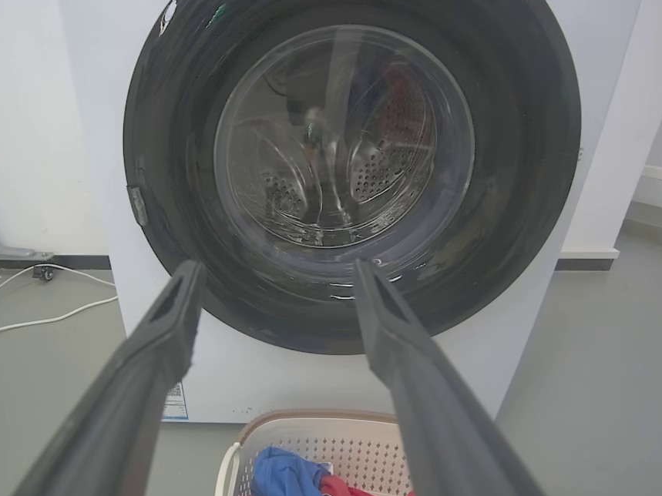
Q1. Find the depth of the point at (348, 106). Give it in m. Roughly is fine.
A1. about 0.46 m

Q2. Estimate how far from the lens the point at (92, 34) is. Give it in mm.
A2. about 363 mm

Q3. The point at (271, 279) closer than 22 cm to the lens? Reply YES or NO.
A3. NO

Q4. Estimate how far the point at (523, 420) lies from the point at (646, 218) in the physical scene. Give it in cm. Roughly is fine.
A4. about 124 cm

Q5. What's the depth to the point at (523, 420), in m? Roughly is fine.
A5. about 0.75 m

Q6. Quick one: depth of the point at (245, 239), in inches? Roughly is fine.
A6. about 19 in

